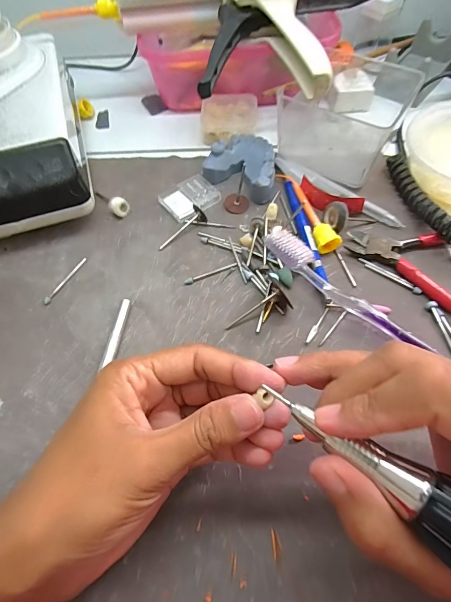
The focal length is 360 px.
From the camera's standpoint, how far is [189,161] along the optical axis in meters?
0.34

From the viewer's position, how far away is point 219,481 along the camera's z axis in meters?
0.20

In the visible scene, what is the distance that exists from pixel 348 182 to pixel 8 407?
314mm

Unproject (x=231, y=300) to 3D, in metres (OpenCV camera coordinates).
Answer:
(0.004, -0.001, 0.266)

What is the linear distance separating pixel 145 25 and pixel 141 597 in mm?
434

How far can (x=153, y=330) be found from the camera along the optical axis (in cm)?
25.6

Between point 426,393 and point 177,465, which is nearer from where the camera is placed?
point 426,393

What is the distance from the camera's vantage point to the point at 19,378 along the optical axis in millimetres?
239

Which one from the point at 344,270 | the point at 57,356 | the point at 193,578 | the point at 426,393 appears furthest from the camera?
the point at 344,270

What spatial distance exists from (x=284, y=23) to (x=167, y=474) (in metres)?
0.35

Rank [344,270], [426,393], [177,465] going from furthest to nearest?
[344,270] → [177,465] → [426,393]

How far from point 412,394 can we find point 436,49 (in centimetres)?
45.2

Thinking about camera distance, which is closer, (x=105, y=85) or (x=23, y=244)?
(x=23, y=244)

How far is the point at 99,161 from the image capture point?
0.35 m

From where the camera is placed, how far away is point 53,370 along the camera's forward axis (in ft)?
0.79

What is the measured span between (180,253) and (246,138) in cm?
12.8

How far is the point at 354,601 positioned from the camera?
6.95 inches

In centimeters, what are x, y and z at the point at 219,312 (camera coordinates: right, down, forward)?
(-0.4, 0.8, 26.1)

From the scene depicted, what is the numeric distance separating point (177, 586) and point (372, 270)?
23.3cm

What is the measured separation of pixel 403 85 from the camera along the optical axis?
314 mm

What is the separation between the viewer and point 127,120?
0.39 m

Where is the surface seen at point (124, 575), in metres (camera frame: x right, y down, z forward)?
(-0.051, 0.140, 0.184)

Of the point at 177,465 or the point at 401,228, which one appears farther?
the point at 401,228
